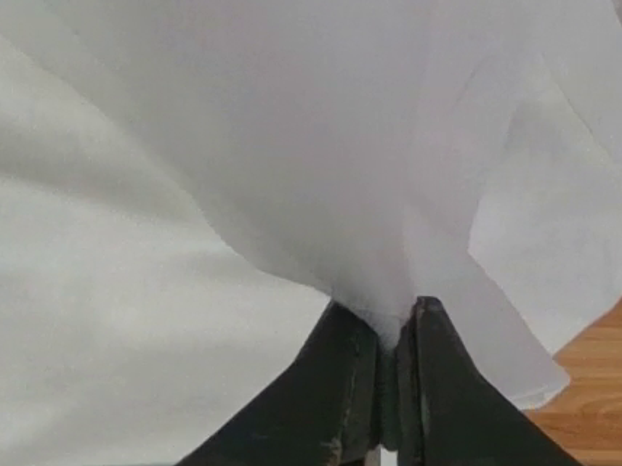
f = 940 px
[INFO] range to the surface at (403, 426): 93 mm.
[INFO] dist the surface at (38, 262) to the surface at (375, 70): 85 mm.
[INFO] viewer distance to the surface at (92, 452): 242 mm.
